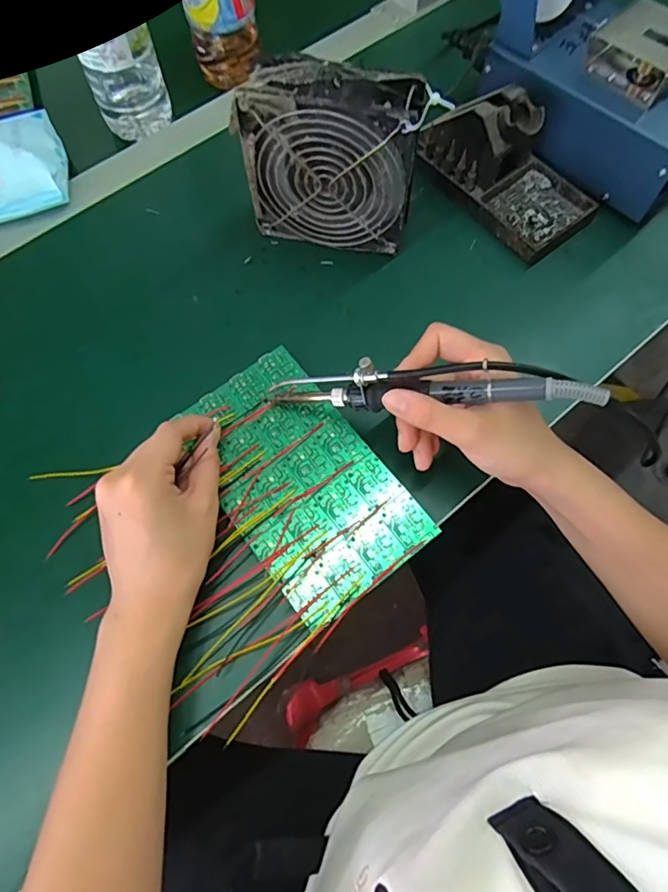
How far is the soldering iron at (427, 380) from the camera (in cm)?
31.6
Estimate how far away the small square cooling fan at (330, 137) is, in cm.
38.6
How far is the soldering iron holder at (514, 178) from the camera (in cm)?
42.2
